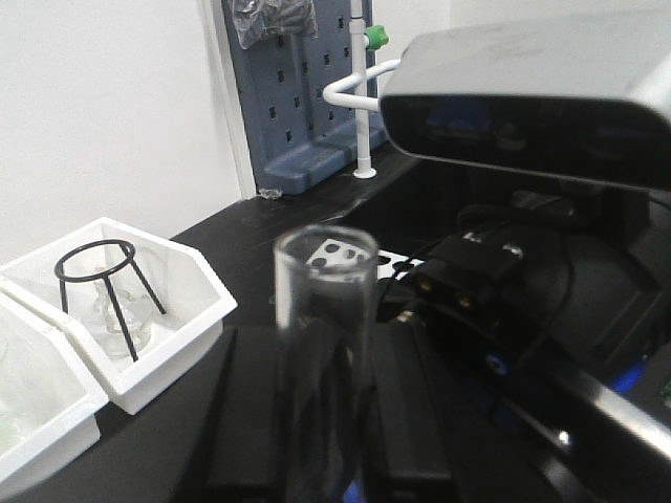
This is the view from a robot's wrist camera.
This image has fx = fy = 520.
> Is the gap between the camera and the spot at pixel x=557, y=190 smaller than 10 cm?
no
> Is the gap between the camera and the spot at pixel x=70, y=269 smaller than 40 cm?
no
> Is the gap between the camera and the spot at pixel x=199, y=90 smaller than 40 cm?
no
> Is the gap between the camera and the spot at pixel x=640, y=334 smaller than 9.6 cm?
no
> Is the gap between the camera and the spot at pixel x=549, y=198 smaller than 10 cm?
no
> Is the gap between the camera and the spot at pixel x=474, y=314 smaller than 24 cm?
yes
